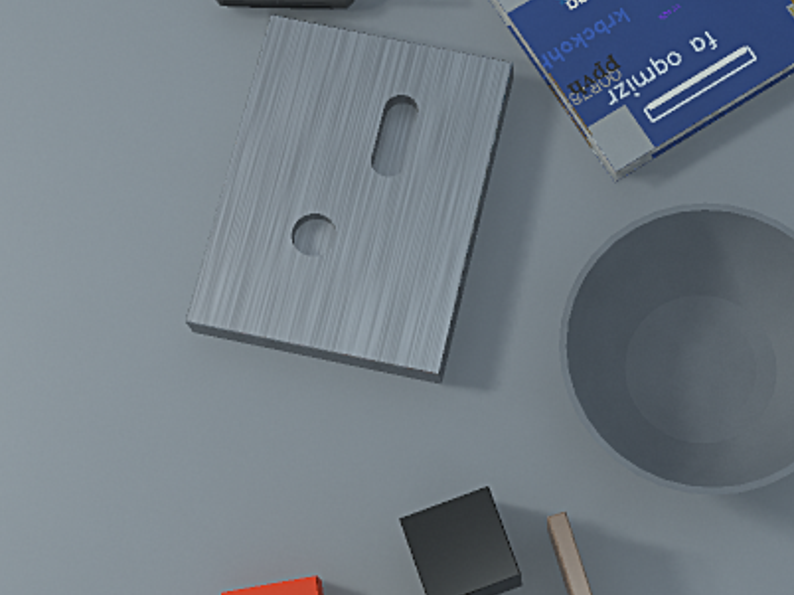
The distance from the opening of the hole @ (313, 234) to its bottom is 0.8 cm.
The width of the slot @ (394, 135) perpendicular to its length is 1.6 cm.
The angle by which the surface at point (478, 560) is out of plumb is 90°.
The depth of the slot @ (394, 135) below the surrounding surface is 1.0 cm.
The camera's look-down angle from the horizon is 74°.
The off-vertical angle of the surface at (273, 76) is 90°.
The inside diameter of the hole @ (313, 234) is 2.0 cm.
